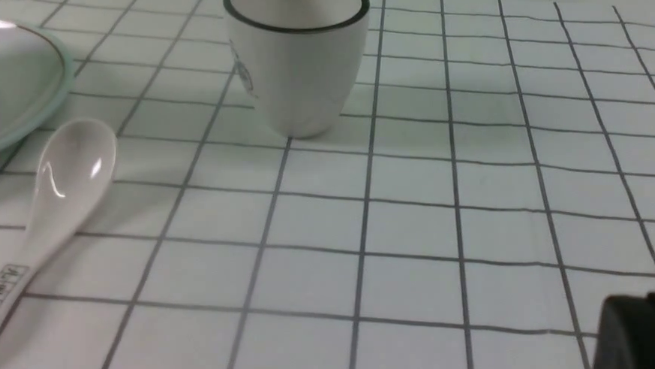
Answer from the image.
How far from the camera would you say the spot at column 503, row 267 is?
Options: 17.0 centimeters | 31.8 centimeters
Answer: 31.8 centimeters
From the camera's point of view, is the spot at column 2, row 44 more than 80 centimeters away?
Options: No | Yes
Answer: No
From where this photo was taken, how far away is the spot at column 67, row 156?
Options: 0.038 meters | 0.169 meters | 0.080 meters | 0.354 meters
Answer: 0.354 meters
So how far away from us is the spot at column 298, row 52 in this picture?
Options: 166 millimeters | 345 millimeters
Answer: 345 millimeters
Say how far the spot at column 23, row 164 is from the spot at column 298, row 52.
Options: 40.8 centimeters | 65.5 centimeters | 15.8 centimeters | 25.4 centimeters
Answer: 15.8 centimeters
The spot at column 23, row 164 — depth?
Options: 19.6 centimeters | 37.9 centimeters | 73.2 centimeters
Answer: 37.9 centimeters
